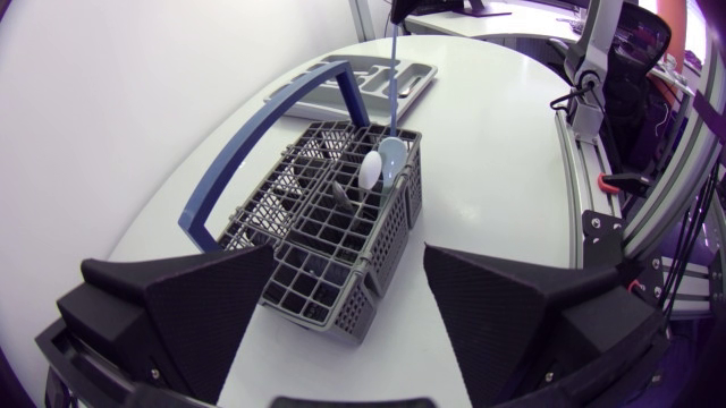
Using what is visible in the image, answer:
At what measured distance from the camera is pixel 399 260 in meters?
0.30

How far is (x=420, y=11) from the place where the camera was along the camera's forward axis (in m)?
1.15

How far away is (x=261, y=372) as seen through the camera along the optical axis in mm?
233

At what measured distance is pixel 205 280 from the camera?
5.6 centimetres

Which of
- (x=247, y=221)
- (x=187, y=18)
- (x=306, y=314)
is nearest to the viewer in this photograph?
(x=306, y=314)

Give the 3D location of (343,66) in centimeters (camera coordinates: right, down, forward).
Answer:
(-0.9, -11.6, 23.4)

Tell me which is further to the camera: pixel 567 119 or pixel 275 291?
pixel 567 119

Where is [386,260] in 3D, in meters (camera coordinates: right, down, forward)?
(0.034, 0.075, 0.247)

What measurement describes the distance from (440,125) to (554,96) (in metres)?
0.33

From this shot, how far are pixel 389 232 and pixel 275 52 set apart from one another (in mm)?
883

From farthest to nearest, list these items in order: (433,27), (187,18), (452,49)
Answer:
(433,27)
(452,49)
(187,18)

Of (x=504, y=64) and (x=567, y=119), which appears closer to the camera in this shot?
(x=567, y=119)

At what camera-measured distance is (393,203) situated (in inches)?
8.70

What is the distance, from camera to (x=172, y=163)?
611 millimetres

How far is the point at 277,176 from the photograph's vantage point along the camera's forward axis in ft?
0.92

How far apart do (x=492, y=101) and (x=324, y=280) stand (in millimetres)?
511

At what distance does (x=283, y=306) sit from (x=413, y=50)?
846 mm

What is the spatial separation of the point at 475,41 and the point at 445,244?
818 millimetres

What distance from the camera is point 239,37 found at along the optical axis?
69.8 cm

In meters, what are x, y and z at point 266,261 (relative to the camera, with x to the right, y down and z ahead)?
(-0.035, 0.031, 0.097)

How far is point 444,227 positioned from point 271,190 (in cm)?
21.7

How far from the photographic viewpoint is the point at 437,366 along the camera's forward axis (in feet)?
0.67

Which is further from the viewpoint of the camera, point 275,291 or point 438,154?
point 438,154
